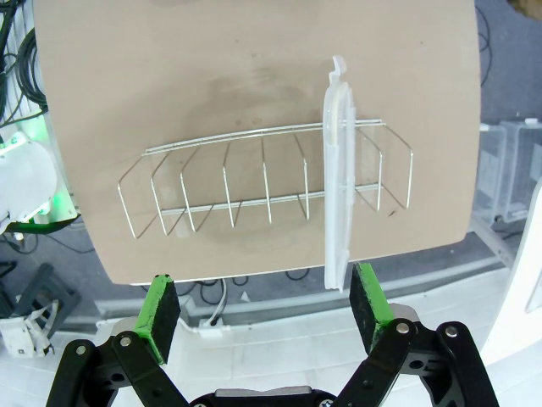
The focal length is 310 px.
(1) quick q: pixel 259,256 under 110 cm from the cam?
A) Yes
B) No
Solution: A)
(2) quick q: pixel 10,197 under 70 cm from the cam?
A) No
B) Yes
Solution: B)
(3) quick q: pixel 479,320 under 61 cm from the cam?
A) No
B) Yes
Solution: A)
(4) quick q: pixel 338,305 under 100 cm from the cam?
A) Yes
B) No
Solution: B)
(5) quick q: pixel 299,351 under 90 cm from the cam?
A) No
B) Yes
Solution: A)
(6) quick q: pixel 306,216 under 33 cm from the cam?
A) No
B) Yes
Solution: A)
